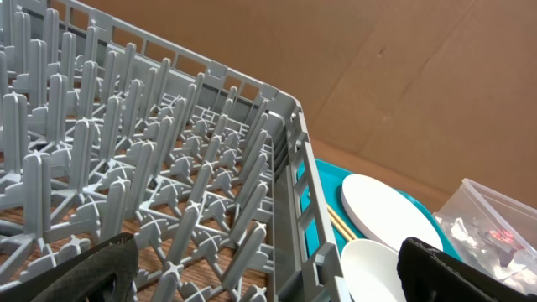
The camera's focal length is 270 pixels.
Suppose someone pokes the white bowl near (367, 258) so it slides left in the picture; does it go toward the centre or away from the centre of the frame?
Toward the centre

Suppose two grippers wait at opposite side edges of the image. Which one, right or left, has the shorter reach to the white bowl near (367, 258)?
Right

